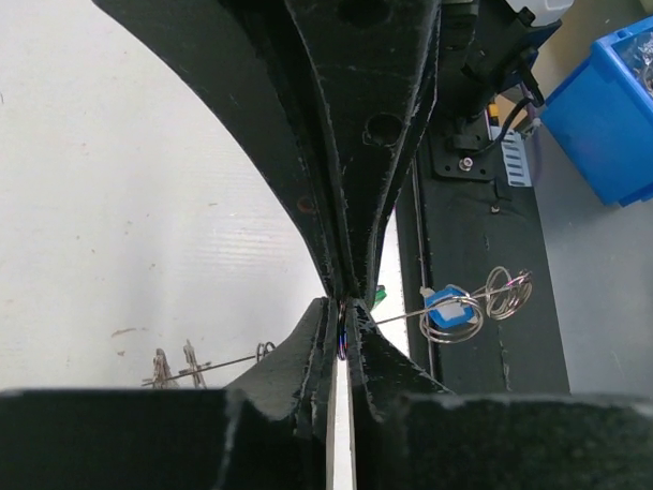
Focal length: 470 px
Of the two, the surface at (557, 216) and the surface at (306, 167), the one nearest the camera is the surface at (306, 167).
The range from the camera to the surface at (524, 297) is 17.2 in.
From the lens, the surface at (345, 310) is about 5.1 in away.
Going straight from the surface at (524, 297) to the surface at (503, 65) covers 8.5 in.
